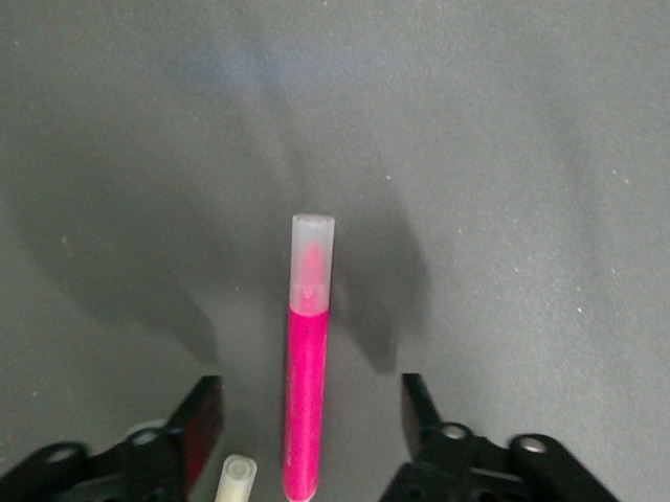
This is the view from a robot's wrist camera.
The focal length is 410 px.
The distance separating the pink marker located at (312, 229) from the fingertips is 74 millimeters.
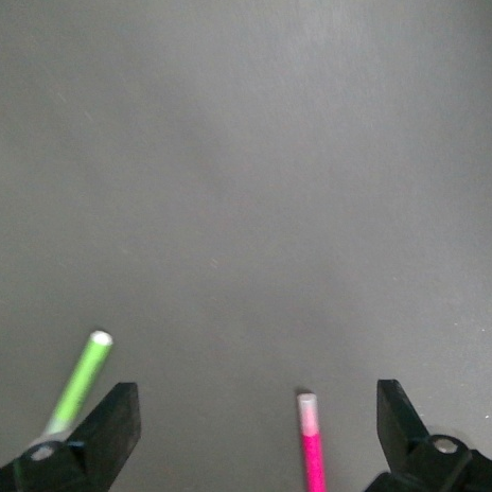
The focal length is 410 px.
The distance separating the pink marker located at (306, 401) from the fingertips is 225 millimeters.
